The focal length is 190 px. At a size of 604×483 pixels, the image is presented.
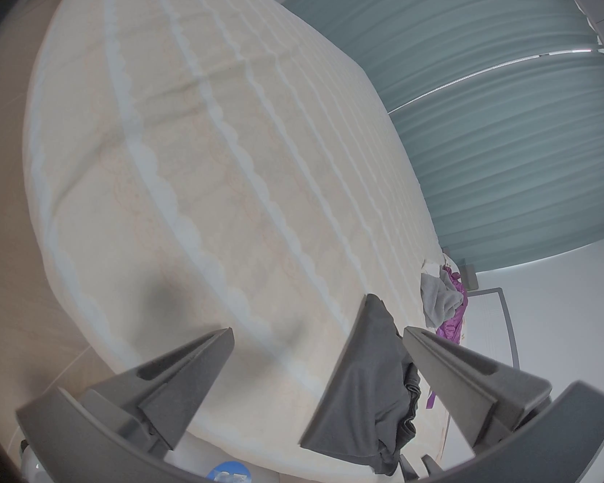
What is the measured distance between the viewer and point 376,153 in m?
0.463

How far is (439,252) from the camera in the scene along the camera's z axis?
105.0 cm

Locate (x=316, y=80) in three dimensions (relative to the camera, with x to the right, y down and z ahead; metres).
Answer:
(0.024, -0.332, 0.313)

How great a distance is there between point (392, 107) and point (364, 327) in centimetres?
165.3

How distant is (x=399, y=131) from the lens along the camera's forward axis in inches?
49.80

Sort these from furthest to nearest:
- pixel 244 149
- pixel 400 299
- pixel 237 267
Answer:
pixel 400 299 → pixel 244 149 → pixel 237 267

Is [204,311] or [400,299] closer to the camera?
[204,311]

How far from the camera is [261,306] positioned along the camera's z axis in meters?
0.138

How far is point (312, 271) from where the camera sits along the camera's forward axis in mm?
186

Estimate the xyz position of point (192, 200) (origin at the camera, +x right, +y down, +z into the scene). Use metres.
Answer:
(-0.076, -0.028, 0.119)

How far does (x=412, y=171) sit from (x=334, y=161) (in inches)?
39.80

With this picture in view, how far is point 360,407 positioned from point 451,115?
5.731 ft

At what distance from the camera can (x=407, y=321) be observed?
359mm

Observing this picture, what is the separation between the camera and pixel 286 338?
0.475 ft

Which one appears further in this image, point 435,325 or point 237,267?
point 435,325

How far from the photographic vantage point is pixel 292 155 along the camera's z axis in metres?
0.206

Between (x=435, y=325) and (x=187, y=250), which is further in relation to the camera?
(x=435, y=325)

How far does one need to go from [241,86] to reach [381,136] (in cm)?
58.3

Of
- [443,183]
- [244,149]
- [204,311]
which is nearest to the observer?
[204,311]

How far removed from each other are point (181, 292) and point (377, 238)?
0.997ft

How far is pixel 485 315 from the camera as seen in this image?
968mm

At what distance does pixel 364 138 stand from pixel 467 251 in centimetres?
175.0

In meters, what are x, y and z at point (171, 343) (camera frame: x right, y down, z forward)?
(-0.077, 0.059, 0.090)
